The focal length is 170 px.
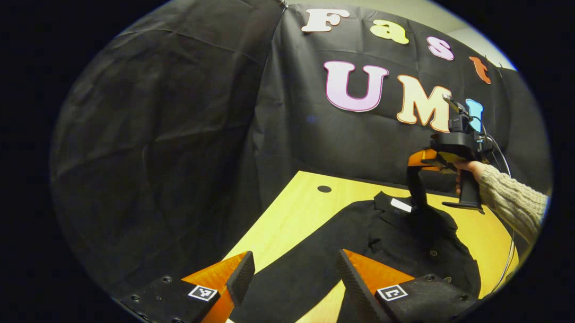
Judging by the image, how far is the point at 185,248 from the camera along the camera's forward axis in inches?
16.41

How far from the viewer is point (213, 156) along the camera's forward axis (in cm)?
57.2

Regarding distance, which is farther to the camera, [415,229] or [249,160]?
[249,160]

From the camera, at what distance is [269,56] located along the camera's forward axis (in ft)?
2.53

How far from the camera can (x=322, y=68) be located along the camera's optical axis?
0.72m

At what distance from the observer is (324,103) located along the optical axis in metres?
0.76

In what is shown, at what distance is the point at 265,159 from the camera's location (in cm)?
90.2

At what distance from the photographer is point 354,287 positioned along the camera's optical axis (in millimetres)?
71

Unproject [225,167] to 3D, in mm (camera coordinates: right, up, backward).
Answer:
(-252, -23, -653)

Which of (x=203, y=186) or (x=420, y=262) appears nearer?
(x=420, y=262)

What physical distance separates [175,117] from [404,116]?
915mm

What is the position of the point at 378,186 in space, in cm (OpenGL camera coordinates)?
(36.9, -11.2, -60.4)

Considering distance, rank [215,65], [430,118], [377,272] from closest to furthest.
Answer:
[377,272] → [215,65] → [430,118]

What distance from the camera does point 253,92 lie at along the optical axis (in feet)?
2.49

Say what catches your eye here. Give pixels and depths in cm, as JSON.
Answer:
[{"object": "black garment", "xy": [415, 245], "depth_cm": 24.8}]

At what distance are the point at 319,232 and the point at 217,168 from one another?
17.89 inches

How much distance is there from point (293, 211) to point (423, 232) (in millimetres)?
355

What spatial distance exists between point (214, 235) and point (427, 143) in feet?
3.58
